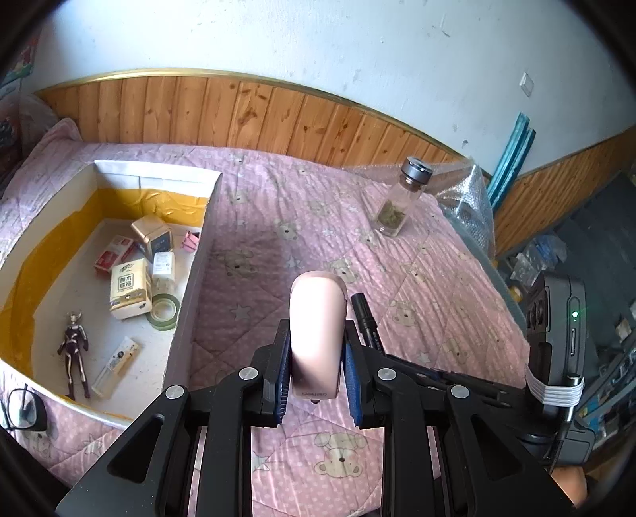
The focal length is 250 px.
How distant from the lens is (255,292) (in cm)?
33.3

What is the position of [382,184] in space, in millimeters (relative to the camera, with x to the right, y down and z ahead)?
(233, -273, 791)

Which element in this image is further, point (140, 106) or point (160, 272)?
point (140, 106)

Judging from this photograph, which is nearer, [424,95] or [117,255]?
[117,255]

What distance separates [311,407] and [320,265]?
23.3cm

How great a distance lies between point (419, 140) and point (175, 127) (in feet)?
2.56

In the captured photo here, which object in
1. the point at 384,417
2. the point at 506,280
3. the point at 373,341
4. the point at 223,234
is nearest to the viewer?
the point at 384,417

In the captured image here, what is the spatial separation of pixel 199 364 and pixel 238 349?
5.1 centimetres

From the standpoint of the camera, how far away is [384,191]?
74.7 cm

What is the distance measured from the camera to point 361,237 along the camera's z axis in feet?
1.68

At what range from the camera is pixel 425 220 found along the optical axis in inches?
27.55

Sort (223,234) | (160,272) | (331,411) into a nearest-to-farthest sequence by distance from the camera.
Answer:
1. (331,411)
2. (160,272)
3. (223,234)

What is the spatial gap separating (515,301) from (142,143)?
124.0 cm

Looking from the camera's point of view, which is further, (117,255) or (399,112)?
(399,112)

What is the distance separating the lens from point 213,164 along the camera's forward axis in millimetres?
553

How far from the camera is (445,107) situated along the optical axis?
62.3 centimetres

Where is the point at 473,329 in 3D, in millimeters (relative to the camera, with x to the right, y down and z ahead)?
(333, 137, 423)

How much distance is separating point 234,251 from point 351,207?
0.33m

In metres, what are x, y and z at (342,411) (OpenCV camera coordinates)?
(0.033, 0.173, 0.250)

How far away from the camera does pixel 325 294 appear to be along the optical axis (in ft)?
0.32

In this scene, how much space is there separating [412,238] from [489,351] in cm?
34.2

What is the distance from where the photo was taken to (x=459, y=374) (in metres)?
0.17

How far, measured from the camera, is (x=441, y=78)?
54.3cm
